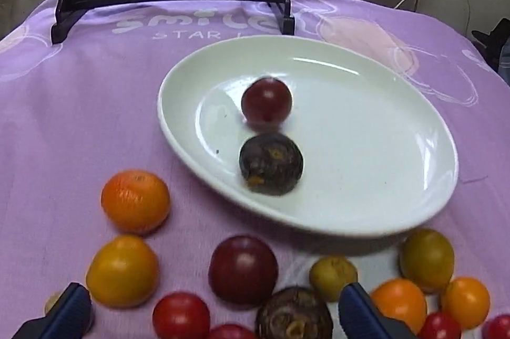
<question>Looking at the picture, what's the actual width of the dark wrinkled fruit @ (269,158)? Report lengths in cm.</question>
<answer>I'd say 4.3 centimeters.</answer>
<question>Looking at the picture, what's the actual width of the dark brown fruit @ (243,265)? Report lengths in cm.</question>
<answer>I'd say 3.6 centimeters.</answer>
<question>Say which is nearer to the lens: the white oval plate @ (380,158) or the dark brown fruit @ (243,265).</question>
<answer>Going with the dark brown fruit.</answer>
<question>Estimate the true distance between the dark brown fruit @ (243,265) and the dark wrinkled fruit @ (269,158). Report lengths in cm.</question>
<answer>Looks like 7.8 centimeters.</answer>
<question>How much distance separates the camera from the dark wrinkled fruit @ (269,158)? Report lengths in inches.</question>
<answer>8.1 inches or so.</answer>
